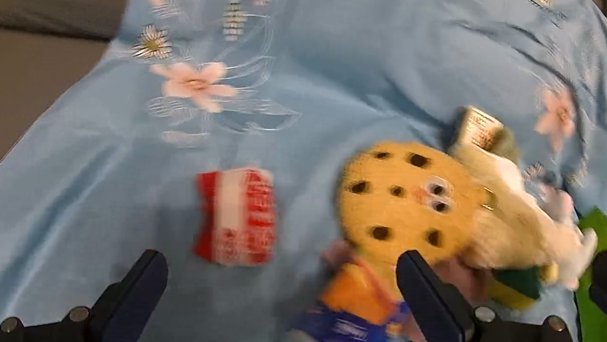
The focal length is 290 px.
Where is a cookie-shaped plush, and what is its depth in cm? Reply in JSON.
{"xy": [407, 204], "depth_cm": 20.2}
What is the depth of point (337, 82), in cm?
34.3
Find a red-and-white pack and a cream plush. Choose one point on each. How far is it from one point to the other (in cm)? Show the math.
Red-and-white pack: pixel (237, 218), depth ~ 17.0 cm
Cream plush: pixel (520, 223), depth ~ 17.8 cm
Difference across the image ~ 22.4 cm
Depth difference = 17.8 - 17.0 = 0.8 cm
Straight-line distance = sqrt(difference across the image**2 + depth difference**2) = sqrt(22.4**2 + 0.8**2) = 22.4 cm
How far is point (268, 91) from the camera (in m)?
0.344
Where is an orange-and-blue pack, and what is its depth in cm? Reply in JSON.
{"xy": [355, 317], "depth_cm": 14.2}
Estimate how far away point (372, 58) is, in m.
0.309
